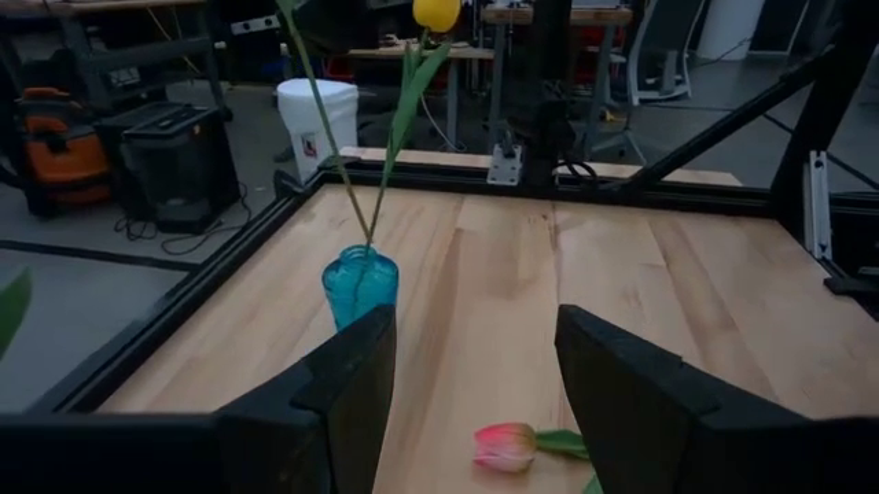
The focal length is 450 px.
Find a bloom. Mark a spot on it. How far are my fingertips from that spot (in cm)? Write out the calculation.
Where the fingertips would meet: pixel (483, 328), depth ~ 11.0 cm
Bloom: pixel (504, 439), depth ~ 33.0 cm
Forward = object depth - fingertip depth = 33.0 - 11.0 = 22.0 cm
Right of the fingertips ~ 3.6 cm
Down from the fingertips ~ 12.2 cm
Distance = sqrt(forward**2 + right**2 + down**2) = sqrt(22.0**2 + 3.6**2 + 12.2**2) = 25.4 cm
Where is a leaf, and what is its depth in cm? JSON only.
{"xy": [556, 441], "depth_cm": 34.6}
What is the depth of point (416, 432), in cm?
35.5
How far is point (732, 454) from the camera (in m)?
0.051
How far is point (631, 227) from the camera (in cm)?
64.1
